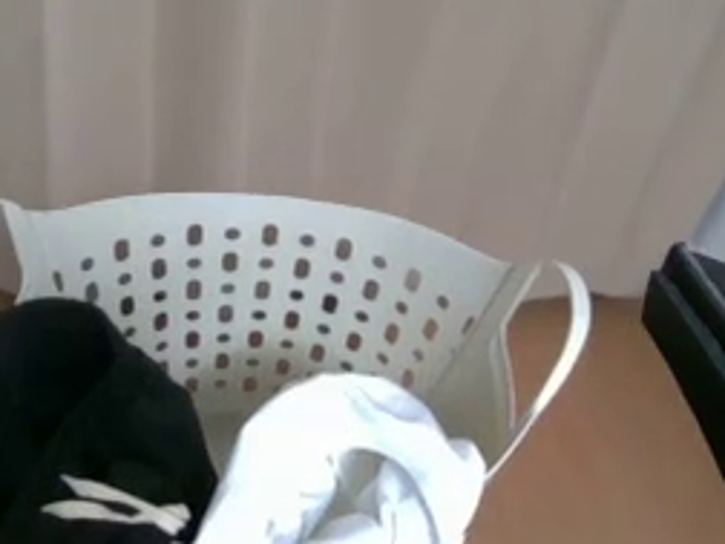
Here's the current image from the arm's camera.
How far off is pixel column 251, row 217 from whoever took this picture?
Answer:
About 85.9 cm
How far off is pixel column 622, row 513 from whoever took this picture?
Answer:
About 107.4 cm
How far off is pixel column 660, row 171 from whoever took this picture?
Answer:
About 116.3 cm
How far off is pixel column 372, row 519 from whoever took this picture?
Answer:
About 61.9 cm
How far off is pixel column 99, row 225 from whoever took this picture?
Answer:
About 79.1 cm
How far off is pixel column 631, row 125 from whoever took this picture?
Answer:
About 110.5 cm
